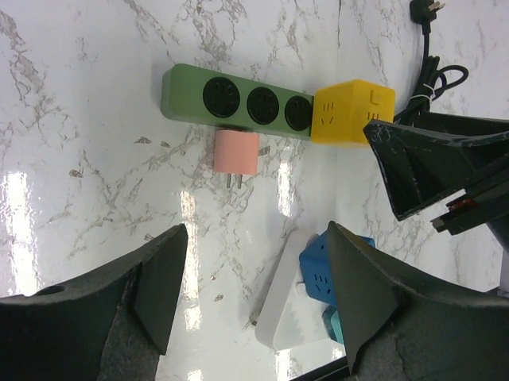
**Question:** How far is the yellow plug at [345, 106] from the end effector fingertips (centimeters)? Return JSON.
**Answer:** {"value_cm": 19.7}

